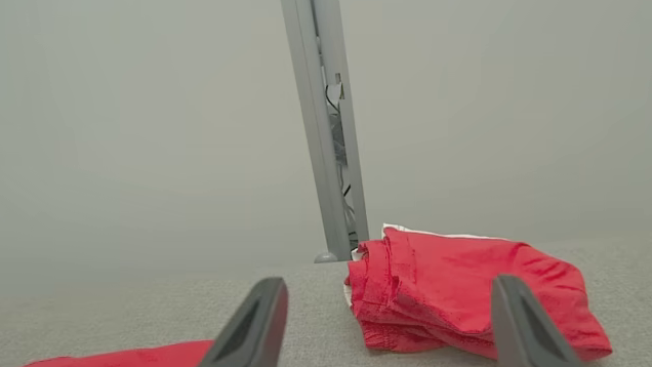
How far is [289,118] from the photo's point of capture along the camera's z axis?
724 mm

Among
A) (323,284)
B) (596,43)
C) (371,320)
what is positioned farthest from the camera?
(596,43)

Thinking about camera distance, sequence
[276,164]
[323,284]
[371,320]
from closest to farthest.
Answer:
[371,320], [323,284], [276,164]

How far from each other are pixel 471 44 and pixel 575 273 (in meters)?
0.421

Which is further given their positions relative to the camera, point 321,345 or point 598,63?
point 598,63

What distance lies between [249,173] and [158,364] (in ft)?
1.587

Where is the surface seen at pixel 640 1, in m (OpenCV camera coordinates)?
(0.400, -0.234, 0.611)

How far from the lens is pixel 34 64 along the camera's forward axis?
73.3 centimetres

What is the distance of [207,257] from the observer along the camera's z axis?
809 mm

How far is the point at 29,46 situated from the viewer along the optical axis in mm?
725

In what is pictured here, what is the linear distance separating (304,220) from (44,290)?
446 mm

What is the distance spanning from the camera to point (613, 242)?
0.444m

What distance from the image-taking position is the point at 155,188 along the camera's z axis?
777mm

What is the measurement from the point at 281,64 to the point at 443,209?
0.315 meters

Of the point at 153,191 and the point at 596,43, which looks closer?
the point at 596,43

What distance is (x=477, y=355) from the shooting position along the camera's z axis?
296 mm

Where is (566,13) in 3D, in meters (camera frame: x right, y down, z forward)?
(0.310, -0.220, 0.631)

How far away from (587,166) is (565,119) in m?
0.081

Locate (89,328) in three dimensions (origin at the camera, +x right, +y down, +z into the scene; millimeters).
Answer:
(-190, 118, 424)

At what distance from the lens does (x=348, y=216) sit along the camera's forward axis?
78.0 cm

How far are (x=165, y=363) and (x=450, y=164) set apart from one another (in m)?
0.531

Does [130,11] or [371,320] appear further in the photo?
[130,11]

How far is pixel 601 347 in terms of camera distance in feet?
0.886
